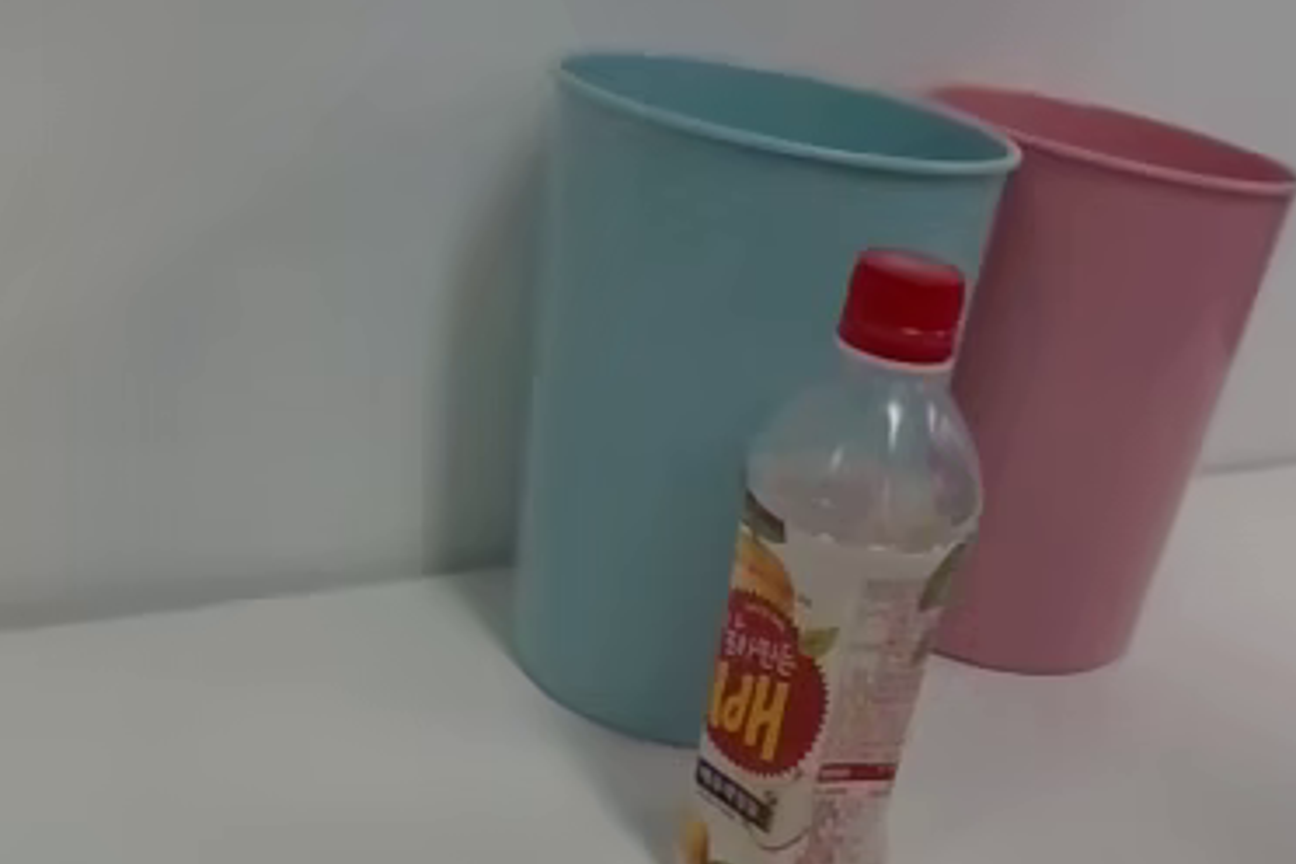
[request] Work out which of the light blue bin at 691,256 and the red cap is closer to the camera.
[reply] the red cap
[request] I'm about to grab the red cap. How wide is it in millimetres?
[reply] 30 mm
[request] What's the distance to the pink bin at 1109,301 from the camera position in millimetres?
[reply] 531 mm
